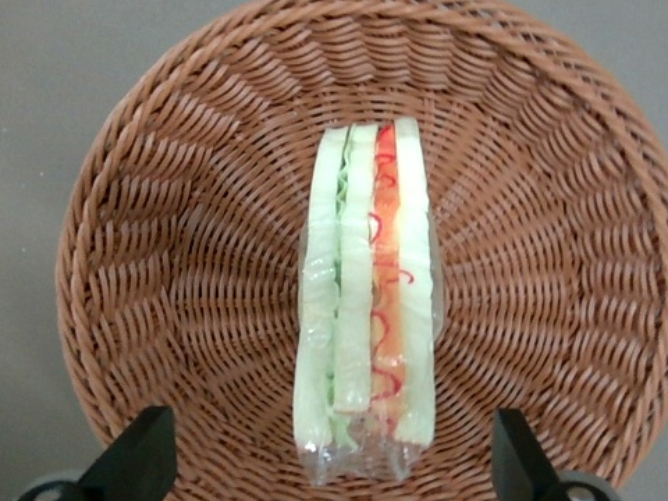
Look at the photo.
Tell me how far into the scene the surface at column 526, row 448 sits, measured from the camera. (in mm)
120 millimetres
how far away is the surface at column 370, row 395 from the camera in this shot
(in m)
0.178 metres
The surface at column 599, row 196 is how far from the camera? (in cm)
25.1 centimetres
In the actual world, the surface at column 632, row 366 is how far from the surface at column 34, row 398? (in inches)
12.9 inches
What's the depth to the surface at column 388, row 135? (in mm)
245 millimetres
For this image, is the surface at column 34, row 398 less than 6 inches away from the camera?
no
